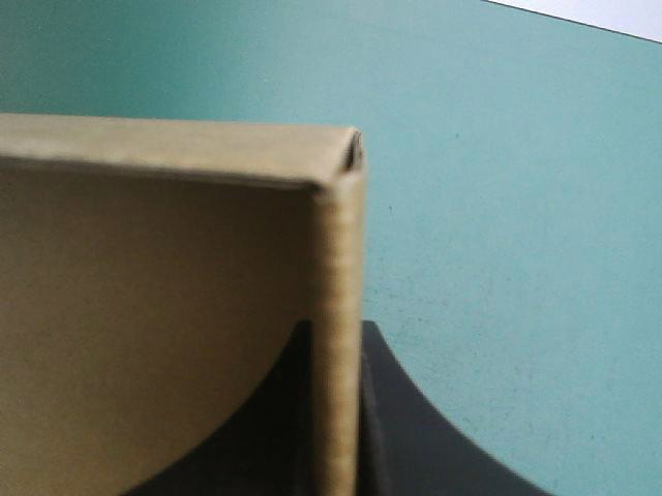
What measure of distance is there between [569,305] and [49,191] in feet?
1.22

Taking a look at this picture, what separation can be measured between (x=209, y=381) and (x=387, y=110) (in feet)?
1.02

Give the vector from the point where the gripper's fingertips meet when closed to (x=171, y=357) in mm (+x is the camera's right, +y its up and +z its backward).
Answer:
(-52, -11, -42)

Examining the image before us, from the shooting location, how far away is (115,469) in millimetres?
171

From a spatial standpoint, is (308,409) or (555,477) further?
(555,477)

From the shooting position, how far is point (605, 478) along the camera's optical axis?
367mm

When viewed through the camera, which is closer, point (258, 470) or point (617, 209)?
point (258, 470)

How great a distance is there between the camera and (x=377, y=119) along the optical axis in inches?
16.72

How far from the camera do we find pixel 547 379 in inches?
15.05

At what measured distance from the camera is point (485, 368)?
0.38 m

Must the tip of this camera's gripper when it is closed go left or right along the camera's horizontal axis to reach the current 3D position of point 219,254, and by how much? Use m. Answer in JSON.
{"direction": "left", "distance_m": 0.036}

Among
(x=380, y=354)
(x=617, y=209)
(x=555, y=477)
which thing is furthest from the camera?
(x=617, y=209)

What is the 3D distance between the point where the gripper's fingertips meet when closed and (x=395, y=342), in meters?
0.27

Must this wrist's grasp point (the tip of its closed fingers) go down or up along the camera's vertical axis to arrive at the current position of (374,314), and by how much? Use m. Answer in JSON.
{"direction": "down", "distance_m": 0.036}

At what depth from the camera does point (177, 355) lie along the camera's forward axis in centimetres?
16.5

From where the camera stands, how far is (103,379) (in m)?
0.17

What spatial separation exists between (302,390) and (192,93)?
0.37 m

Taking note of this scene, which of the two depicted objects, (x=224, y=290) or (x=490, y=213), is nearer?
(x=224, y=290)

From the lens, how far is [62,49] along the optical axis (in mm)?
415

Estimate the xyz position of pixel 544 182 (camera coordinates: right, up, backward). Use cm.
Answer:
(17.7, 3.5, -42.4)

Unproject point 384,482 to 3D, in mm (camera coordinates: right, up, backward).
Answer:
(7, -31, -62)

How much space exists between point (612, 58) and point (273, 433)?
50.4cm

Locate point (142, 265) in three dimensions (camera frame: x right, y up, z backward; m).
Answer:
(-0.059, -0.013, -0.160)

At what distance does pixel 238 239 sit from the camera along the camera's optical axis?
0.518 feet

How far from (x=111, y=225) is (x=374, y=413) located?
0.364 feet

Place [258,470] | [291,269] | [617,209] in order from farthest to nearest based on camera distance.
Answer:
[617,209], [291,269], [258,470]

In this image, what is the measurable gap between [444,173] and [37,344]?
0.32 meters
